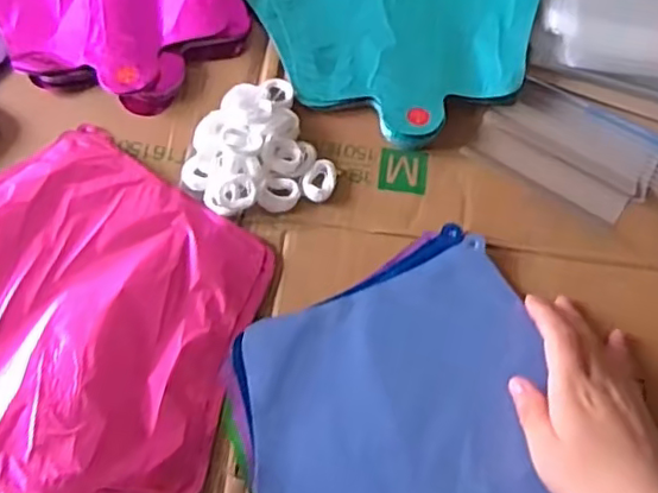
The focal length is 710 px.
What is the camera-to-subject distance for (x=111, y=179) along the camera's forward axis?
19.06 inches

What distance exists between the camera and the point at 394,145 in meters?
0.51

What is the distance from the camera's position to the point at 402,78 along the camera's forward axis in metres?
0.52

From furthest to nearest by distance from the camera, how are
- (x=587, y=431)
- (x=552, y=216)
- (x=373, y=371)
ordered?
(x=552, y=216)
(x=373, y=371)
(x=587, y=431)

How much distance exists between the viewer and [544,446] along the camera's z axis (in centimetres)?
40.8

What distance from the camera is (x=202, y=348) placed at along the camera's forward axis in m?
0.45

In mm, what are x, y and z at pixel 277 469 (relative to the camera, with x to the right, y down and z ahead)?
(-32, 134, 437)

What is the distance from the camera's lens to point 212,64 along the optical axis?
0.53 meters

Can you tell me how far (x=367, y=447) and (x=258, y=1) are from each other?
33.9 centimetres

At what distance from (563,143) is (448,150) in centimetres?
8.4

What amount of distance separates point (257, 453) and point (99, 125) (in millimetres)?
258

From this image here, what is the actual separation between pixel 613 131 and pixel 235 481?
1.167ft

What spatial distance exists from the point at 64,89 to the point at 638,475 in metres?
0.45

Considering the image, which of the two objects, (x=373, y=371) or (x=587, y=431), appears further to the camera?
(x=373, y=371)

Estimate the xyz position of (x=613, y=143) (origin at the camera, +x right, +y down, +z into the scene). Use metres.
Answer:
(0.204, -0.075, 0.515)

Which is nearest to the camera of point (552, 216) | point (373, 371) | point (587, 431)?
point (587, 431)

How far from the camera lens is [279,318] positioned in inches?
18.22

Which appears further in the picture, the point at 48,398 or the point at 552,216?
the point at 552,216

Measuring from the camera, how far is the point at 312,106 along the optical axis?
20.19 inches

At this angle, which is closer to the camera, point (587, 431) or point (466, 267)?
point (587, 431)

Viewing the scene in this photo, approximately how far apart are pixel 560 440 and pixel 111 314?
0.28 meters

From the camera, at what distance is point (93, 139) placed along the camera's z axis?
0.50 meters

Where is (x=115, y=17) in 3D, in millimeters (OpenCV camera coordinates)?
(-165, -177, 535)
